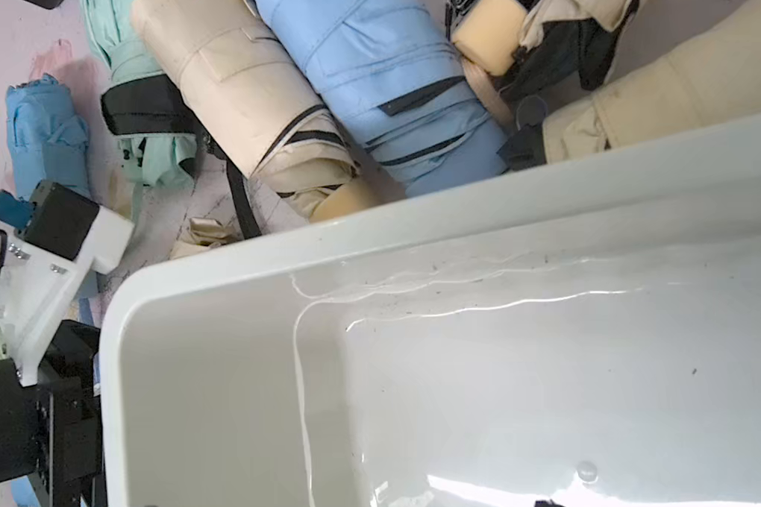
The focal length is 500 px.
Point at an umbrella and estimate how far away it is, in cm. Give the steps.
Position in the image: (357, 31)
Opposite edges: (318, 92), (427, 13)
Apparent size = √((427 - 318)² + (92 - 13)²) = 135 px
Physical size ≈ 6.1 cm
Distance from the camera = focal length · physical size / apparent size = 500 · 6.1 / 135 = 22.6 cm
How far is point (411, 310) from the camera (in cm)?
27.7
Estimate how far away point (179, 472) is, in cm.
20.1
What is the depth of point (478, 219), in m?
0.125
